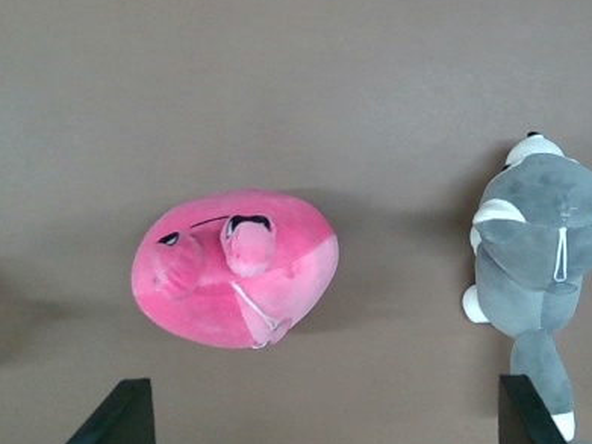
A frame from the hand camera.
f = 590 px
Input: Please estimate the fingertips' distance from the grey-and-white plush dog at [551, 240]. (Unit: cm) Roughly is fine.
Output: Estimated at 34 centimeters.
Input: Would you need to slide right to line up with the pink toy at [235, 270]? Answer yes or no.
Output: no
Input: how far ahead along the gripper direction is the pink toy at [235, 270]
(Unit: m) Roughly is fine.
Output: 0.29 meters from the fingertips.
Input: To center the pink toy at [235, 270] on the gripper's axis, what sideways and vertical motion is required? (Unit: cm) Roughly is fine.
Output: Move the gripper 9 centimeters left and 5 centimeters down.
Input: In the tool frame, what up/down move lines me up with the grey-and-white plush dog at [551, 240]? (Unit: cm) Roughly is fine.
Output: The gripper should go 3 centimeters down.
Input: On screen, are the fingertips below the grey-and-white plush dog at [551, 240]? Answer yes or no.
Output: Yes.
